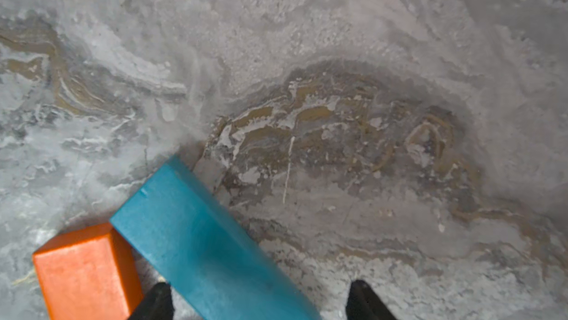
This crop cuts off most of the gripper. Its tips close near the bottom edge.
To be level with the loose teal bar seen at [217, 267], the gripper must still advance 18 millimeters.
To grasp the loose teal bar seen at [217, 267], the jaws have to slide left.
